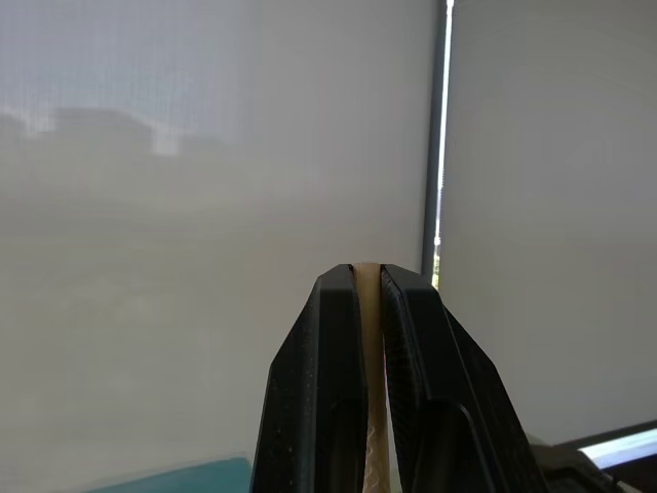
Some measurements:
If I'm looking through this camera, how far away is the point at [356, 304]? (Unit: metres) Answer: about 0.074 metres
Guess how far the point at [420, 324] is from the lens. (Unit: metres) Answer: about 0.071 metres
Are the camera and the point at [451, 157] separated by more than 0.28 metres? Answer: yes
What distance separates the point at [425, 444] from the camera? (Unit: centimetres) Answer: about 6.3 centimetres
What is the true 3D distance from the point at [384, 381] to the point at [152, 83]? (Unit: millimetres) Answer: about 473 millimetres
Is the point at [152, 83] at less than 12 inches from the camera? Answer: no
